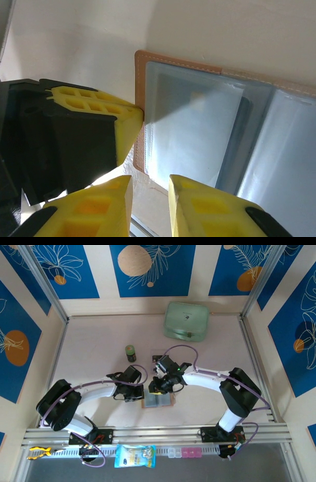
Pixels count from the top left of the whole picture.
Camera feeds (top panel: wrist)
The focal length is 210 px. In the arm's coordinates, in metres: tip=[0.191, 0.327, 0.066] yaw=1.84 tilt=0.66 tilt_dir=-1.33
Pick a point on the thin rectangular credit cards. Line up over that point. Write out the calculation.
Thin rectangular credit cards: pixel (196, 128)
Where the gripper would land: (195, 142)
Gap right in the picture ≈ 0.000 m
Gap up in the picture ≈ 0.009 m
Picture right, in the arm's axes = (cos(yaw), sin(yaw)) = (cos(1.84), sin(1.84)) = (-0.266, 0.964)
Picture up, in the arm's axes = (-sin(yaw), cos(yaw)) = (-0.964, -0.266)
Move = gap right × picture right + gap up × picture up = 0.000 × (-0.266, 0.964) + 0.009 × (-0.964, -0.266) = (-0.009, -0.002) m
Goal = tip + move = (0.191, 0.327) + (-0.009, -0.002) = (0.182, 0.325) m
Length of the move = √((-0.009)² + (-0.002)²) = 0.009 m
Lined up before moving (within 0.02 m)? 0.009 < 0.02, so yes
